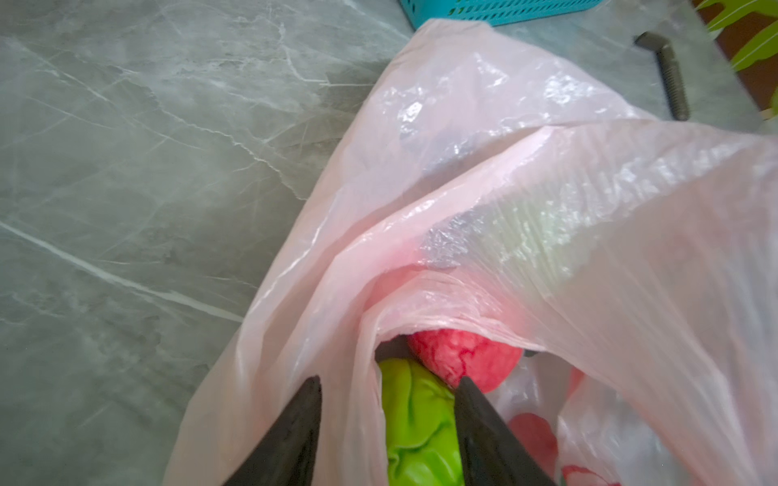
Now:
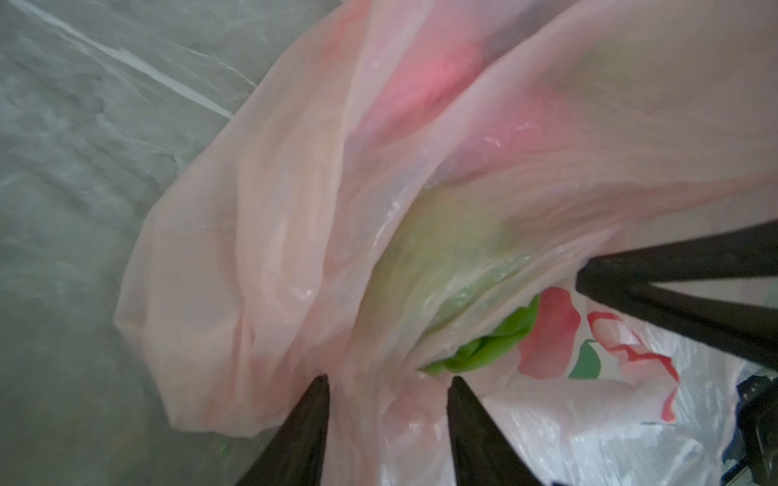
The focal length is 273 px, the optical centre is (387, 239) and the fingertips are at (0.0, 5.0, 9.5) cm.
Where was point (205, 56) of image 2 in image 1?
[227, 279]
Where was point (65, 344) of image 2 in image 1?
out of view
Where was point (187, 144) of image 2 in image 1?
[216, 353]
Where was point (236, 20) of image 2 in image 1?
[248, 245]
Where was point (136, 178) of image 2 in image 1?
[182, 389]
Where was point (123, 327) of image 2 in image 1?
out of view
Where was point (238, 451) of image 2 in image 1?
out of view
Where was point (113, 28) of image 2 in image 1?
[166, 277]
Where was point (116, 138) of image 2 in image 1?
[168, 361]
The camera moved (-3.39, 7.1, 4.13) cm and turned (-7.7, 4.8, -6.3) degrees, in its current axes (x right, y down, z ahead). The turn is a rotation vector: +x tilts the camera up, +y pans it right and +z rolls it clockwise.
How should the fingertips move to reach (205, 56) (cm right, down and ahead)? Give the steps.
Same point in image 1: (227, 279)
Lens distortion: small, but non-square pixels can throw off triangulation
Depth ~ 13.1 cm
Right of the camera ~ -8.8 cm
Down from the camera ~ -8.3 cm
From the fingertips = (right, down, depth) - fingertips = (-8.8, -8.3, 13.1) - (0.0, 5.0, 9.5) = (-8.8, -13.3, 3.6) cm
Between the fingers? no
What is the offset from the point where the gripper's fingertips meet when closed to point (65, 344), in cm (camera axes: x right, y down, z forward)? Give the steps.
Same point in image 1: out of view, so can't triangulate
Depth ~ 10.3 cm
Right of the camera ~ -12.2 cm
Down from the camera ~ 3.7 cm
From the fingertips = (right, down, depth) - fingertips = (-12.2, 3.7, 10.3) - (0.0, 5.0, 9.5) = (-12.2, -1.3, 0.8) cm
Between the fingers? no
